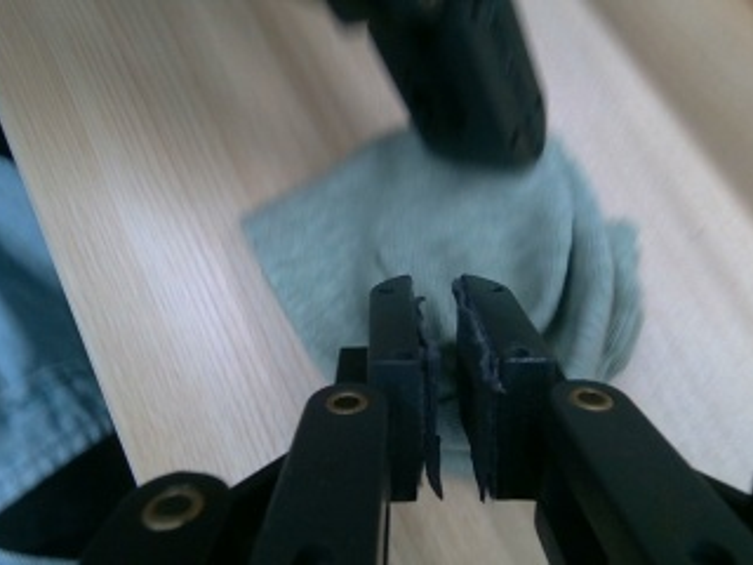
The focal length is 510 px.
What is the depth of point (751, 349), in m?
0.123
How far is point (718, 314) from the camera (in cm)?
12.5
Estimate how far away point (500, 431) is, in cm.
6.5
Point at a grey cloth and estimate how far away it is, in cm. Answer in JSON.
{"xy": [429, 217], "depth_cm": 10.5}
